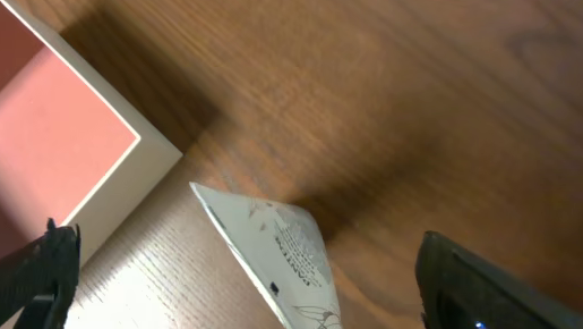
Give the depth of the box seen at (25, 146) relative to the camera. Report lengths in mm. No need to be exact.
349 mm

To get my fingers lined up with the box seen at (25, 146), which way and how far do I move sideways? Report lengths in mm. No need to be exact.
left 213 mm

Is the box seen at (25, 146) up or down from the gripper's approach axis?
down

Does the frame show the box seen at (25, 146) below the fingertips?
no

